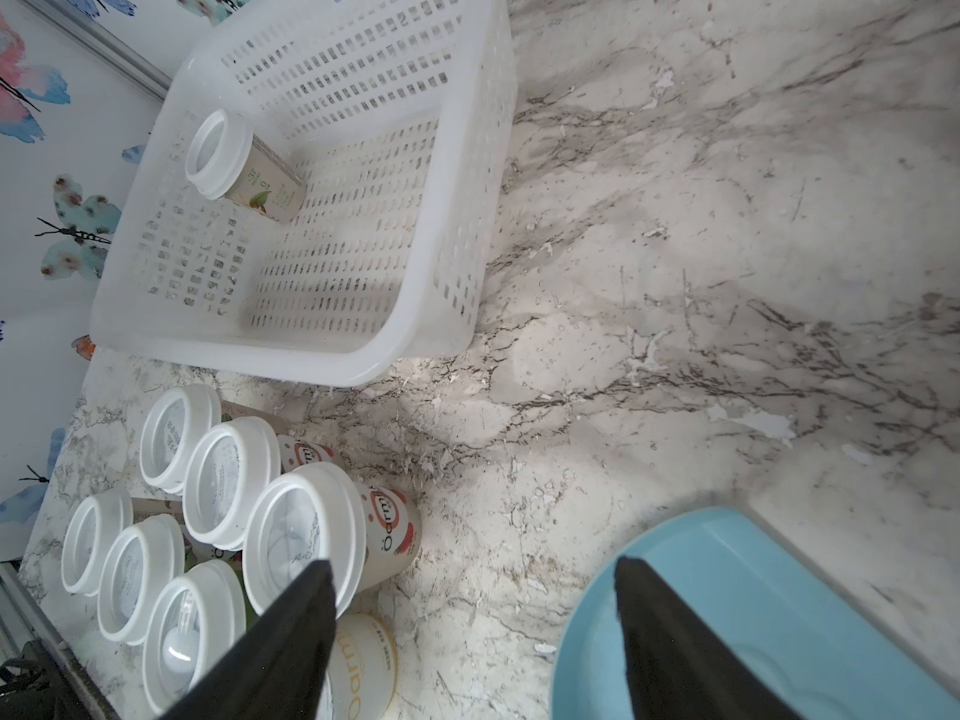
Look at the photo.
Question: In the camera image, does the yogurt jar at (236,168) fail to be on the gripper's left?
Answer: no

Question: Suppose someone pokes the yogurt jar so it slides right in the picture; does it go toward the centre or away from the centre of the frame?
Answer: toward the centre

